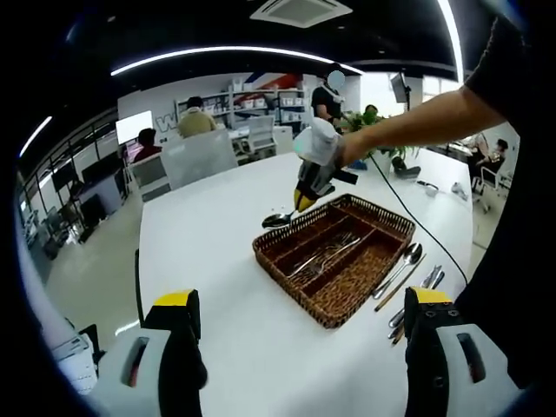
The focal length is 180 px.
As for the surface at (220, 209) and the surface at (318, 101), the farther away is the surface at (318, 101).
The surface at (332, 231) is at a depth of 0.45 meters.
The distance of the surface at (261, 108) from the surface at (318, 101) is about 4.11 meters.
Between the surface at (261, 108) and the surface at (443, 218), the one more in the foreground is the surface at (443, 218).
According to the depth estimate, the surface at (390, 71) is 3.66 meters from the camera.
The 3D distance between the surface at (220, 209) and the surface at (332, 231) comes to 0.41 meters.
